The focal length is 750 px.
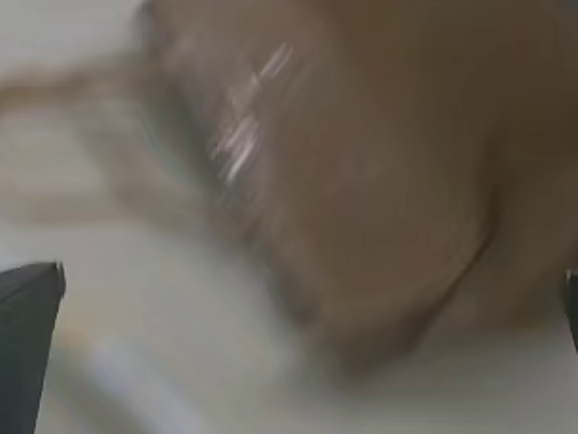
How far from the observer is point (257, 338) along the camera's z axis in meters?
0.218

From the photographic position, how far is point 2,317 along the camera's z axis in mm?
79

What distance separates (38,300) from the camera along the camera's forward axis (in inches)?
3.57

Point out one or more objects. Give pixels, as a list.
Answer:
- paper bag [412, 165]

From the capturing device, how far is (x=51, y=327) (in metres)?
0.096

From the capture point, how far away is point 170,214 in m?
0.244

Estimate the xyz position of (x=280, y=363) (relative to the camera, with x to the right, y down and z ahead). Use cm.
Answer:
(-0.3, 4.2, 21.3)

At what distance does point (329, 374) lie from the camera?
0.703ft

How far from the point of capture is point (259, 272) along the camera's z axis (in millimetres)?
237

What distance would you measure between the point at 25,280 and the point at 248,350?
0.131 metres

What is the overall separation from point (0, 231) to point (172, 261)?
5.2 cm

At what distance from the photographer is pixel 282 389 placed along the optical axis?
0.207m

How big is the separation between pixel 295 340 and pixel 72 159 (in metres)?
0.097

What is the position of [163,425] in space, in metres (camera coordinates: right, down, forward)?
(-0.032, 0.053, 0.187)
